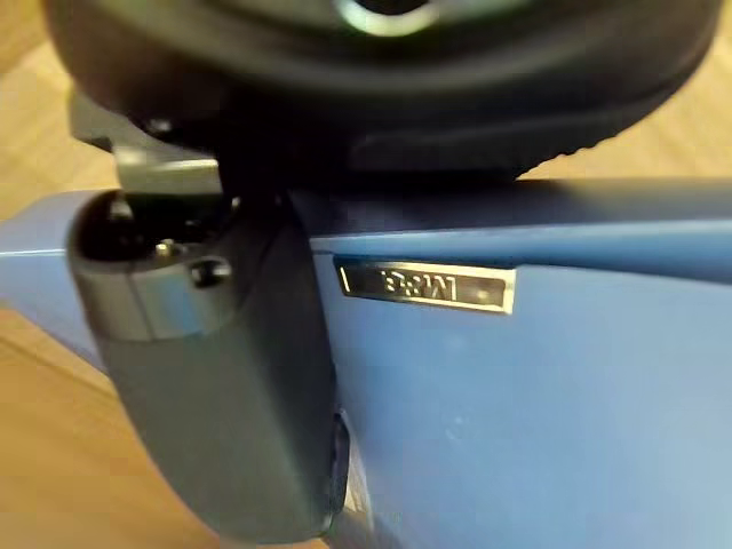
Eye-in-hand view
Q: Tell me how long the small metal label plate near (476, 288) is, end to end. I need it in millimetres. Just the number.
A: 34
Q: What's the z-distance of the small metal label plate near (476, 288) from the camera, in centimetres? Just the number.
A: 6.5
